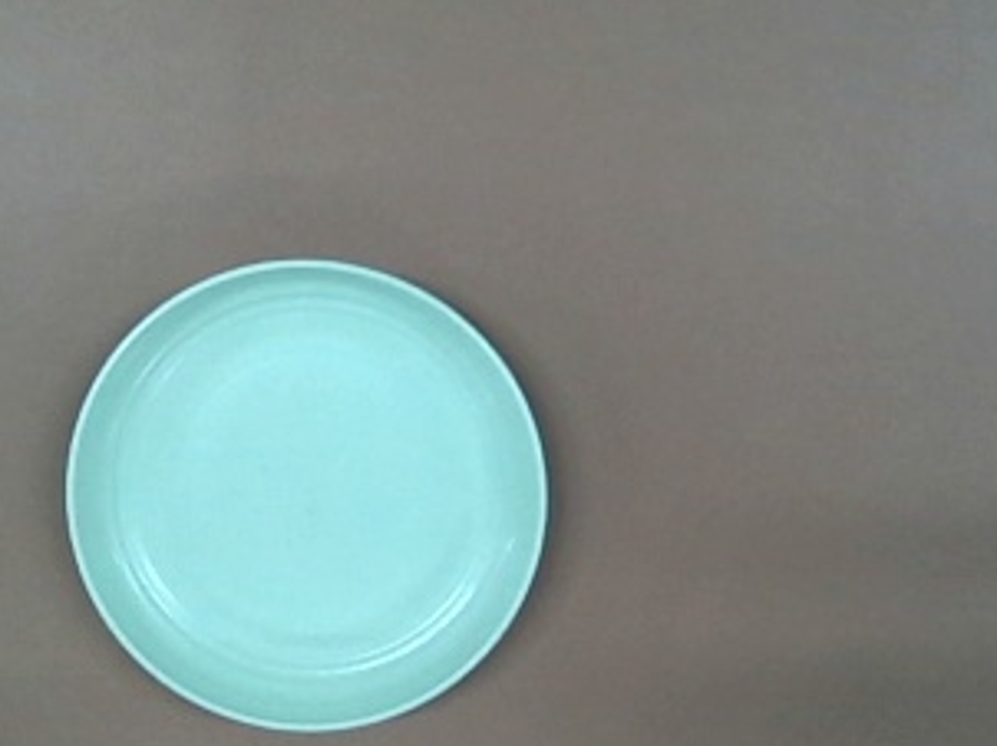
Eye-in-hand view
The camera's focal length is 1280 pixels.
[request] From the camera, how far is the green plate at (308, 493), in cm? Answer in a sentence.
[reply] The estimated depth of the green plate at (308, 493) from the camera is 55.0 centimetres.
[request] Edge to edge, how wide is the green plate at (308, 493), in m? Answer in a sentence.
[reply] Width-wise, the green plate at (308, 493) comes in at 0.201 metres.
